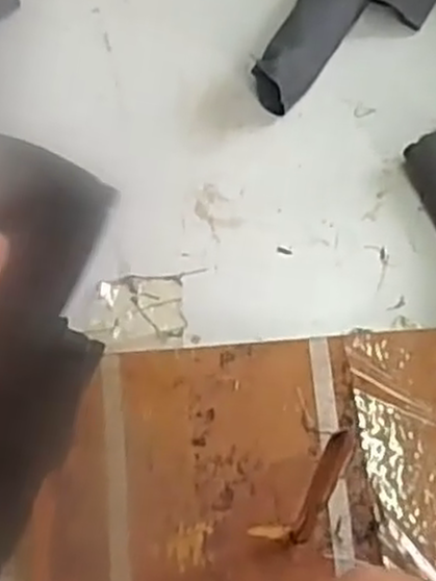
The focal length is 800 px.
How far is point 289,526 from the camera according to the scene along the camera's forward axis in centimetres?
36.5

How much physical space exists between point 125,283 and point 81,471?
0.097 metres

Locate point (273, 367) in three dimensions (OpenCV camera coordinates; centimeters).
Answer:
(2.7, 3.7, 38.9)

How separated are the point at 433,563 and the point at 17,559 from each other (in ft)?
0.610

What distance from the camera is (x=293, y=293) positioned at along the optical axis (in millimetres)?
413

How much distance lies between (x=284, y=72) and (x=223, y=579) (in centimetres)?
25.5

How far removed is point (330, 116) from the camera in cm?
44.5

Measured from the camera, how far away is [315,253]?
42.0cm

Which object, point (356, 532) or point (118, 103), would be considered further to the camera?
point (118, 103)

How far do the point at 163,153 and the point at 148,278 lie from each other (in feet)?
0.245

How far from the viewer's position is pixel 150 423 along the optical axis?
15.01 inches

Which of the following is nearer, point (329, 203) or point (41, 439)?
point (41, 439)

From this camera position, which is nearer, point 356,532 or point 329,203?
point 356,532

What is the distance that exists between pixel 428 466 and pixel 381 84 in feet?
0.703

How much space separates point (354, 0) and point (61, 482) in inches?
11.98

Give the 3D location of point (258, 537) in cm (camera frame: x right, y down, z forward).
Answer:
(1.8, 10.9, 36.4)

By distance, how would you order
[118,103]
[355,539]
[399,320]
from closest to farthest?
[355,539], [399,320], [118,103]

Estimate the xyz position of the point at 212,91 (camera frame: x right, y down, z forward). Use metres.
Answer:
(-0.003, -0.115, 0.455)

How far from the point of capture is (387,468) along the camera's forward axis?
0.372 meters

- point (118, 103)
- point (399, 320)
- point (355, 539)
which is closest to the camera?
point (355, 539)

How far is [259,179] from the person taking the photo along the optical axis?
43.3cm

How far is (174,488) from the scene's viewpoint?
0.372m

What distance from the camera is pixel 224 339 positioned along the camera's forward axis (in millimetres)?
406
